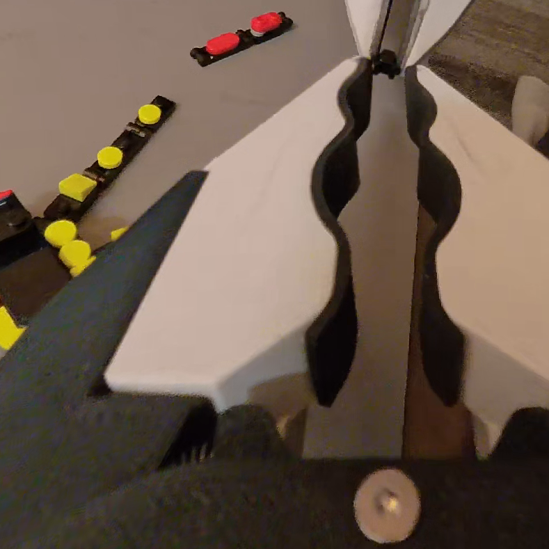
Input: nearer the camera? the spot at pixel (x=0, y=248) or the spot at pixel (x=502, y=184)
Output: the spot at pixel (x=502, y=184)
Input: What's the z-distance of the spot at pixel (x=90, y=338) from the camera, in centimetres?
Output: approximately 8.0 centimetres
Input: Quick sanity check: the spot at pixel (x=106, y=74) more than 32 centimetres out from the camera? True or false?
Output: false
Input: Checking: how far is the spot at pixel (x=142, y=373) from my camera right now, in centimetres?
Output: approximately 7.5 centimetres
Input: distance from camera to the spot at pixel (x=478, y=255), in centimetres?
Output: approximately 7.8 centimetres
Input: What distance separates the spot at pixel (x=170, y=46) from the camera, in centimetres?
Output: approximately 24.8 centimetres
